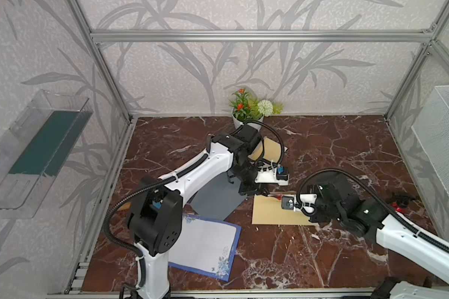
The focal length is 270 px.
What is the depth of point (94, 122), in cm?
102.7
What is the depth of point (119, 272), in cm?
82.0
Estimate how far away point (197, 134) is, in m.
1.167
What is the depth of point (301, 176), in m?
1.032
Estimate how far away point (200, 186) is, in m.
0.577
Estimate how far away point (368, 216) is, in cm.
56.4
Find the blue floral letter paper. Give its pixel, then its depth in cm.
(208, 247), 85.9 cm
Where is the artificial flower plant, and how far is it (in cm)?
(243, 105), 104.4 cm
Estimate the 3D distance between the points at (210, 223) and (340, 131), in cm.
66.1
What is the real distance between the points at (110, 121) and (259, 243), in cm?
77.8
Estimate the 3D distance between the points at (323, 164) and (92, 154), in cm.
86.9
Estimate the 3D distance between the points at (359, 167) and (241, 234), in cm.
51.8
